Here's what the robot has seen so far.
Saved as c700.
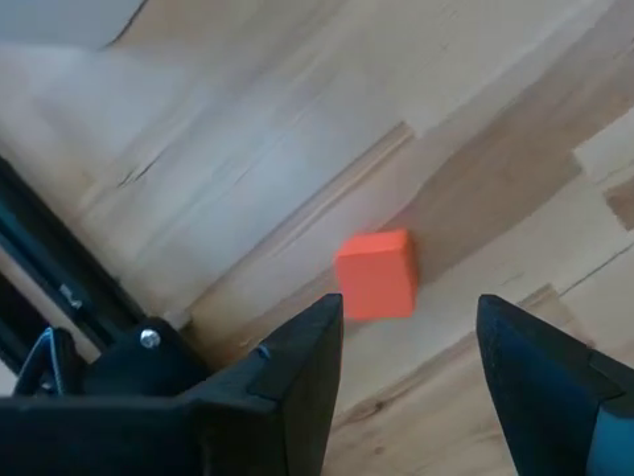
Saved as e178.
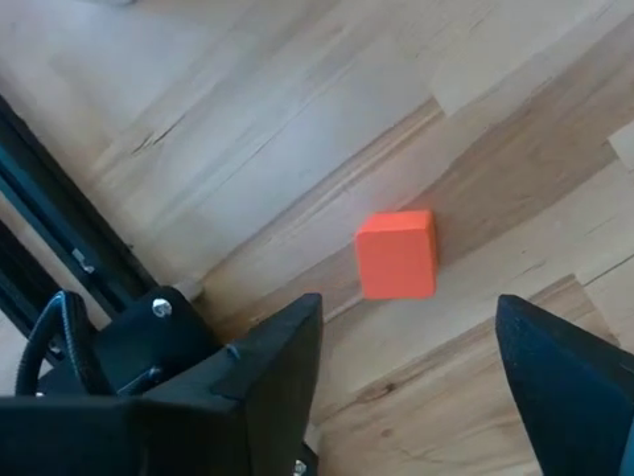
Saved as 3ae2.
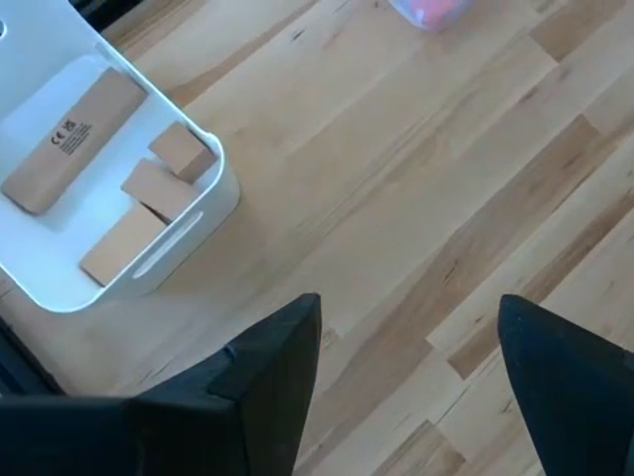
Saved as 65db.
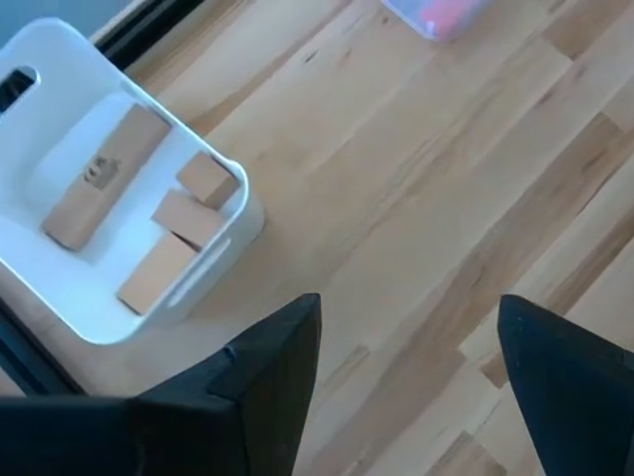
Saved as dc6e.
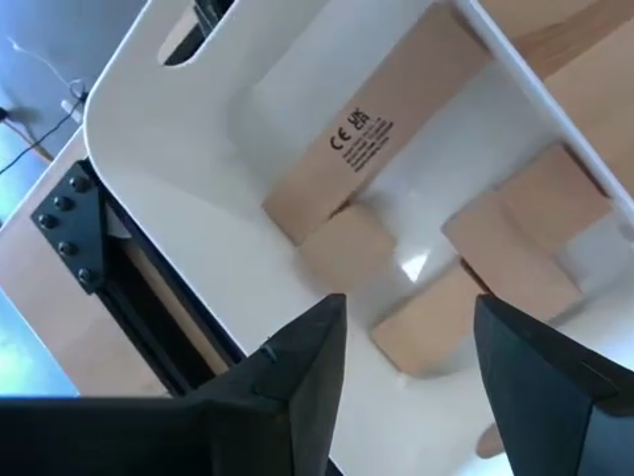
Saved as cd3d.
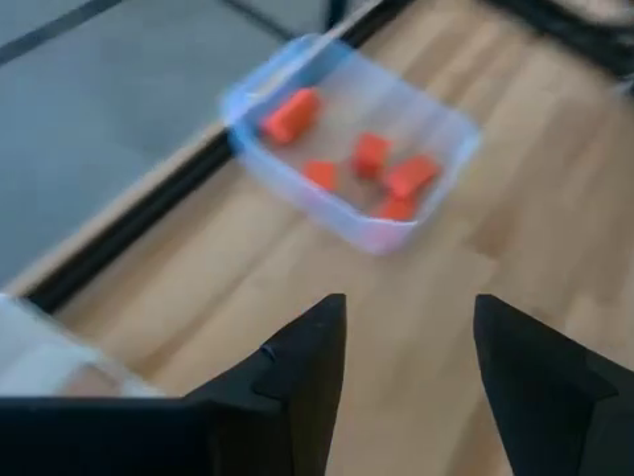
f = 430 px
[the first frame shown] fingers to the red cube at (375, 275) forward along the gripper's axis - 0.07 metres
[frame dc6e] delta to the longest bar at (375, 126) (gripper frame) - left: 0.01 metres / up: 0.04 metres / forward: 0.10 metres
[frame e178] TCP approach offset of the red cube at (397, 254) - 0.06 metres
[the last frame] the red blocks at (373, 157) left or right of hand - left
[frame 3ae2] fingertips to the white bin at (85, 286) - 0.28 metres
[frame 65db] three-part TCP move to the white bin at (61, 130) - left: 0.27 metres / up: 0.02 metres / forward: 0.26 metres
